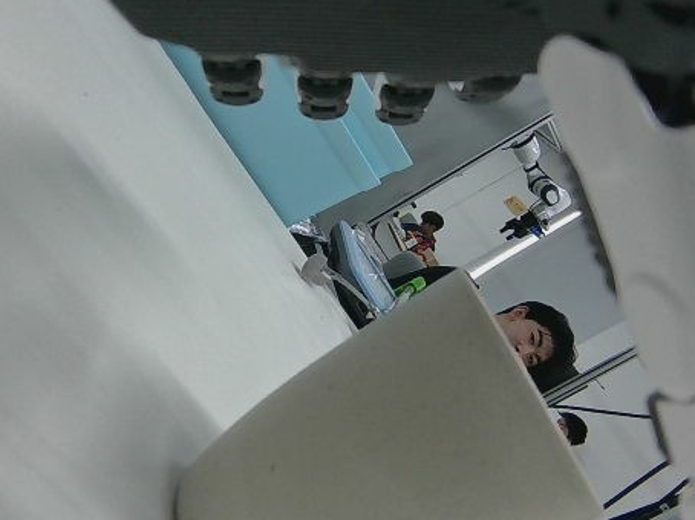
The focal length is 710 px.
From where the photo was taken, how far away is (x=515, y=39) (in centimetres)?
9.0

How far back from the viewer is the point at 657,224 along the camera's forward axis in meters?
0.079

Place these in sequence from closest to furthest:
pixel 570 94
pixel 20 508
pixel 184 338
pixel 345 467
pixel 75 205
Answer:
pixel 570 94, pixel 20 508, pixel 345 467, pixel 75 205, pixel 184 338

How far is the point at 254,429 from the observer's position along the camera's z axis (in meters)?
0.194

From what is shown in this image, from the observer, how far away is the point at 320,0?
0.279 feet

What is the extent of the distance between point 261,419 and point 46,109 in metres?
0.161

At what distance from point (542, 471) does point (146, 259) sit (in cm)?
18.2

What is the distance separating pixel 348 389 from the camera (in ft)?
0.594

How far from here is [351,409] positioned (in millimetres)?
178

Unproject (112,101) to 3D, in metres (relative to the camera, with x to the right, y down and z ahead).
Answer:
(-0.119, -0.080, 0.354)

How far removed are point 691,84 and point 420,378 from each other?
0.368 ft

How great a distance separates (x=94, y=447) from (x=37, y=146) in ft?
0.390

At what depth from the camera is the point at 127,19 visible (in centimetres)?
8.9

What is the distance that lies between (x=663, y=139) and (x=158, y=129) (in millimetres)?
362

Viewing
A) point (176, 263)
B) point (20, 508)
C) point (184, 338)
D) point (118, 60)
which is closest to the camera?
point (20, 508)

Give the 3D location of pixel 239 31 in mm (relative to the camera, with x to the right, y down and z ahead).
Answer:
(-14, -29, 90)

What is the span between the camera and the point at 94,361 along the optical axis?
21.0 cm

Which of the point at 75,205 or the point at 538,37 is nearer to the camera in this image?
the point at 538,37

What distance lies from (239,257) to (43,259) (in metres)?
0.204

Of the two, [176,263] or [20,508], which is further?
[176,263]

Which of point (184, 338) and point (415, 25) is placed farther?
point (184, 338)

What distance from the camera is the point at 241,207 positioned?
1.605 feet

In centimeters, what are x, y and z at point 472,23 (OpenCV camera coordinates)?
(1.5, -2.9, 8.8)
